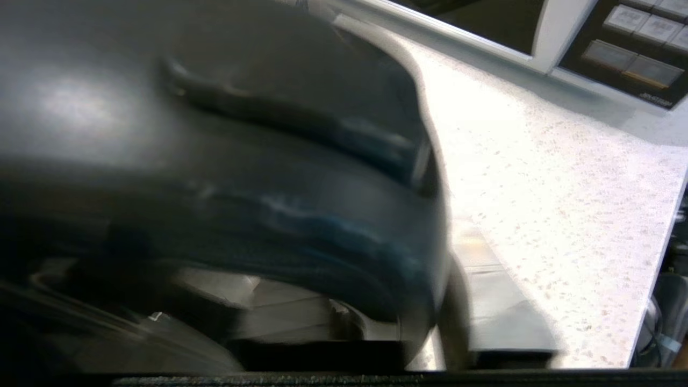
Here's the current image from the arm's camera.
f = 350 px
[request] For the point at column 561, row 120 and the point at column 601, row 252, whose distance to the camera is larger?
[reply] the point at column 561, row 120
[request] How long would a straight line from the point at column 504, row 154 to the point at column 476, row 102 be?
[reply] 6.0 centimeters
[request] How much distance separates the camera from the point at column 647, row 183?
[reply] 28.1 centimeters
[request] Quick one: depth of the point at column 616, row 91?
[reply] 29.5 centimeters
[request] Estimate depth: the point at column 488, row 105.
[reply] 31.6 centimeters
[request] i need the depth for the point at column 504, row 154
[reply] 28.8 centimeters
